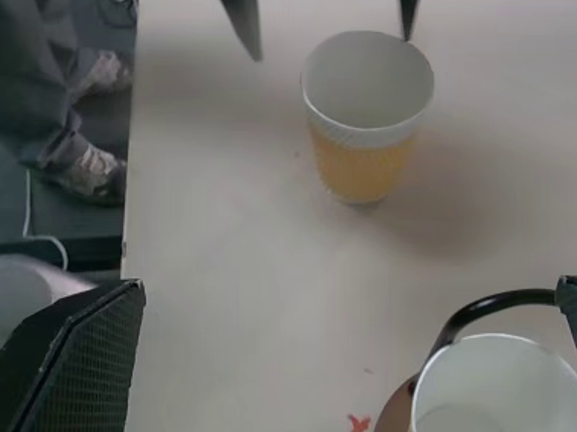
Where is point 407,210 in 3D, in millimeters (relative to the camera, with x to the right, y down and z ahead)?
(73, -3, 373)

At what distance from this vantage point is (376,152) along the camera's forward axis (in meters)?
0.327

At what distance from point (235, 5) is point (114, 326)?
0.231 m

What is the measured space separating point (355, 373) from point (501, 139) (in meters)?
0.188

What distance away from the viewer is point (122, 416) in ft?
0.296

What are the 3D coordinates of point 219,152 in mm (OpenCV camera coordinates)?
(-45, -41, 402)

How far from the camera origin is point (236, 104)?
422 millimetres

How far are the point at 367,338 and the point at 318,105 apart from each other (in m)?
0.136

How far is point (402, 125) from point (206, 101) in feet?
0.559

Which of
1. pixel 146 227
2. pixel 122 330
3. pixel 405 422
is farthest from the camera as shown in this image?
pixel 146 227

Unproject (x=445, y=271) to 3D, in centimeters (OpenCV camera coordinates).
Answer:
(9.2, 3.3, 35.2)

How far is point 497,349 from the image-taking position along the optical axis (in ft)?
0.793

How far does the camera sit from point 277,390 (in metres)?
0.320

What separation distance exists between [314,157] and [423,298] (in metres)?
0.118

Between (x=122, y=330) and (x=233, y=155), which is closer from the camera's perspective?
(x=122, y=330)

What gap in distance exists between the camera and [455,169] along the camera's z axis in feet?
1.270

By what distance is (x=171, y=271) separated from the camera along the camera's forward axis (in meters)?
0.359

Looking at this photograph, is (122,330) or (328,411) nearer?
(122,330)

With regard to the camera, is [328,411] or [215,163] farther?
[215,163]

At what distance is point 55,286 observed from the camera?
45.4 cm

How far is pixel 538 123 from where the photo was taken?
40.4 cm

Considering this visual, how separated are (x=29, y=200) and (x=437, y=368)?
1255mm

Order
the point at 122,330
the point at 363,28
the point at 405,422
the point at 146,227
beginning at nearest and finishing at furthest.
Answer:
the point at 122,330 → the point at 405,422 → the point at 146,227 → the point at 363,28
